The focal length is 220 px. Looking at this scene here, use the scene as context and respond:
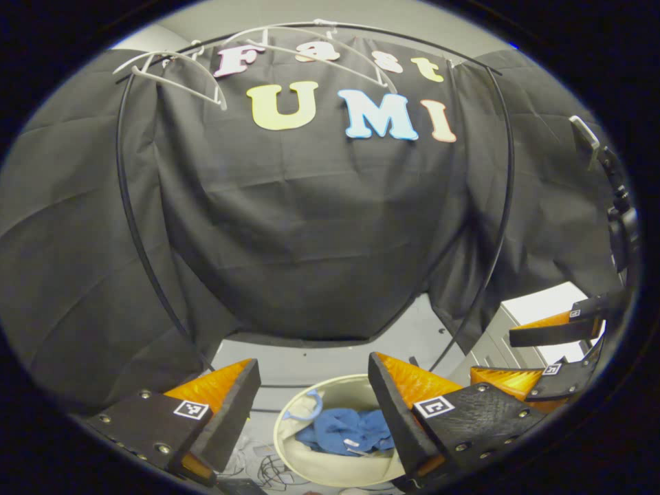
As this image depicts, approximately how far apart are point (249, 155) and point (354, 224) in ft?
1.672

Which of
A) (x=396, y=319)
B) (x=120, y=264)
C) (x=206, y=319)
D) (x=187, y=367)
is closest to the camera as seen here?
(x=120, y=264)

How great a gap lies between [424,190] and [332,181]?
39.3cm

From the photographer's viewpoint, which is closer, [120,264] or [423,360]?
[120,264]

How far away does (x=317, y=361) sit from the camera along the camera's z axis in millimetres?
920

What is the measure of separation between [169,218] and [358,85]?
106.4 cm

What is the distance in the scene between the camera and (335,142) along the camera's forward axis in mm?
761

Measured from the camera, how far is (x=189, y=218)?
76.9cm

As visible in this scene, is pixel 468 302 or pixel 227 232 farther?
pixel 468 302

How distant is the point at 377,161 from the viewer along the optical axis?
31.12 inches

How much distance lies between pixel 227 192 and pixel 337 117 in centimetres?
56.1

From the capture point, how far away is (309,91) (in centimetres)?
70.1

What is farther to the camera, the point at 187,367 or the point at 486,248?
the point at 486,248

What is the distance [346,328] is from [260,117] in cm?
115.2

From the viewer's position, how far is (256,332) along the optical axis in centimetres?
104.0

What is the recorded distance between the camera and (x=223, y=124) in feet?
2.319

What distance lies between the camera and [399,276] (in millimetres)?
935

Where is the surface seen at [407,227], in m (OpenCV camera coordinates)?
(0.320, -0.091, 0.865)

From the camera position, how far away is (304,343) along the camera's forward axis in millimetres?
1018

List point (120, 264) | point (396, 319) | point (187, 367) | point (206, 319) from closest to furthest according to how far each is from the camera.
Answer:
point (120, 264), point (187, 367), point (206, 319), point (396, 319)

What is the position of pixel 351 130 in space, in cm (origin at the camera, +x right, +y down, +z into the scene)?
(9.8, -52.4, 76.2)

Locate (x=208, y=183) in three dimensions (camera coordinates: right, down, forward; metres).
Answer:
(-0.477, -0.293, 0.747)

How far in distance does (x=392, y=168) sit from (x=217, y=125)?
756 mm
